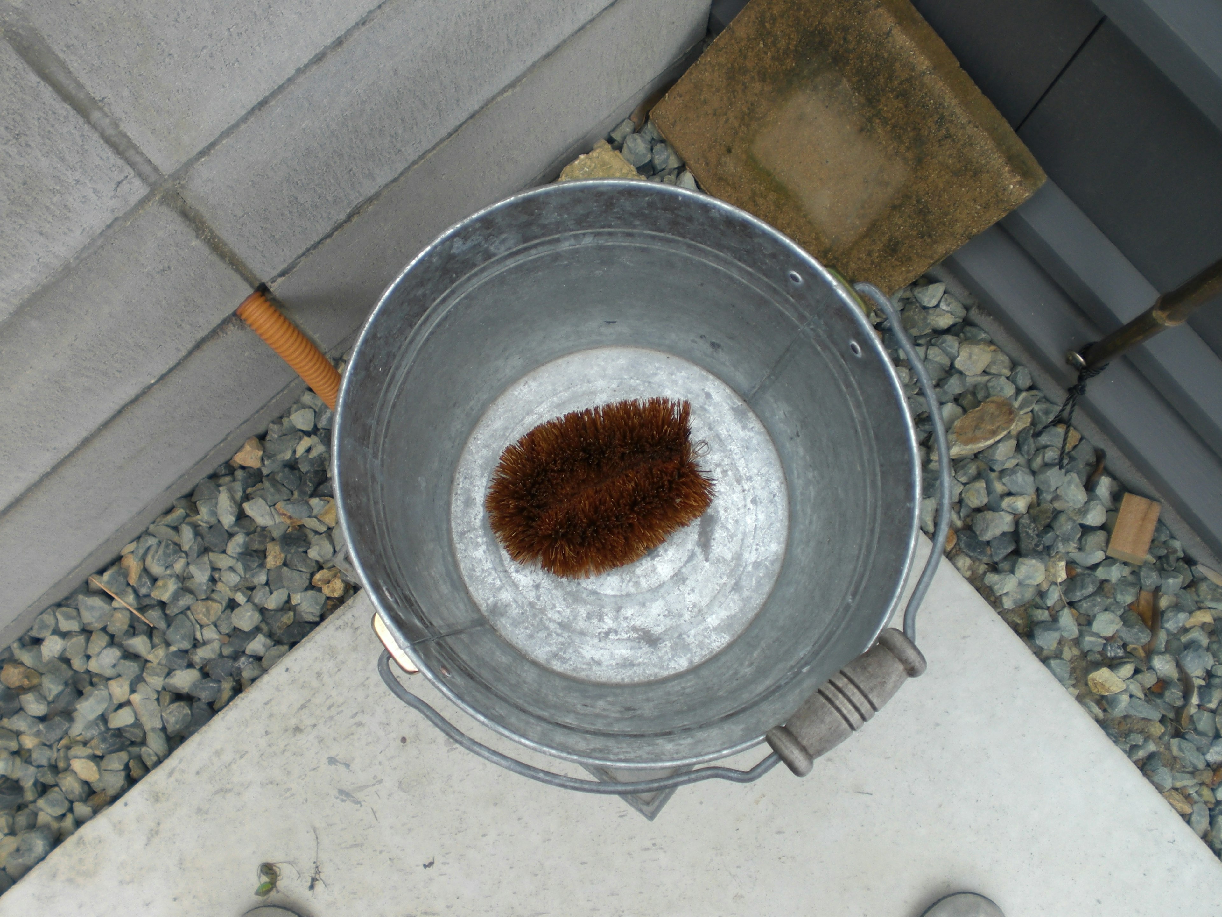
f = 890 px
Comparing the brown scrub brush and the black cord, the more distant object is the black cord.
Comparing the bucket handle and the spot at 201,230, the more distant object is the spot at 201,230.
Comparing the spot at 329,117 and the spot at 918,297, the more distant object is the spot at 918,297.
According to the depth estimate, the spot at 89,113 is 40.7 centimetres from the camera.
